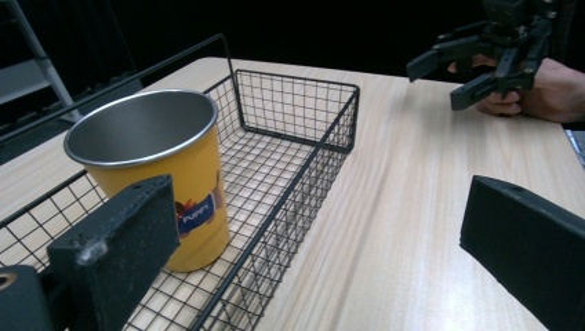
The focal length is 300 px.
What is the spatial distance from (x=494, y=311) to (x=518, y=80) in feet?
0.699

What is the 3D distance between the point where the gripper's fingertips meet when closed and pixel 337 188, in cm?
18.4

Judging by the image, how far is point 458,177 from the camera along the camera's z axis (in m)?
0.298

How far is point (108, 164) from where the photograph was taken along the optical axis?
144mm

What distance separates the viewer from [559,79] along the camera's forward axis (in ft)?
1.022

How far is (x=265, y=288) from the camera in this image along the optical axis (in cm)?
21.4

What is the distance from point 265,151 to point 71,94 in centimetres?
228.2

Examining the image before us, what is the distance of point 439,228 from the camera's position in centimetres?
25.0

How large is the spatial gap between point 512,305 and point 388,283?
7.9 centimetres

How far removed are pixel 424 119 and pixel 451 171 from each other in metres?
0.107

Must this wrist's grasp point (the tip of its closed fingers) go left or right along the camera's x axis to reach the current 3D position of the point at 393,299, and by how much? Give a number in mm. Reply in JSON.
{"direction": "right", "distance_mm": 60}

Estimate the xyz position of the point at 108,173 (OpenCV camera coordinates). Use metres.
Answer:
(-0.092, 0.004, 0.148)

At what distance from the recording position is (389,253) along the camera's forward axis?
23.3cm

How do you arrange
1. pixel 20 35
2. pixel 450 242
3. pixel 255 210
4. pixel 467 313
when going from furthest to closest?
pixel 20 35 > pixel 255 210 > pixel 450 242 > pixel 467 313

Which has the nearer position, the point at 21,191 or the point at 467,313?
the point at 467,313

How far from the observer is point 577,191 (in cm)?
27.4

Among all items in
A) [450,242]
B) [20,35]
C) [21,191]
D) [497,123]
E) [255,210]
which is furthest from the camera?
[20,35]

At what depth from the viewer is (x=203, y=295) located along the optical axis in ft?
0.693

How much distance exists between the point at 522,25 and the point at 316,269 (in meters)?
0.318

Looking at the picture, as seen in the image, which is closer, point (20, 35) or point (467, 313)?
point (467, 313)

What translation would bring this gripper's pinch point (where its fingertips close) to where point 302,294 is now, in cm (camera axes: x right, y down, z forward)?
(-0.2, 8.3, 9.6)

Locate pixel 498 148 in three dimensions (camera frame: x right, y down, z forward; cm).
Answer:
(22.9, -1.9, 33.0)

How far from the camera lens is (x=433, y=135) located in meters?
0.357

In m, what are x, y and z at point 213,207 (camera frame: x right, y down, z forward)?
(-0.053, 0.028, 0.198)

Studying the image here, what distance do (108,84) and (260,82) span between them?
86.49 inches

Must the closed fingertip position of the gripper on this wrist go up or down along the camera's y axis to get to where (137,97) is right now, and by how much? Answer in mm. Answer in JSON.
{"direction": "up", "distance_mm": 55}
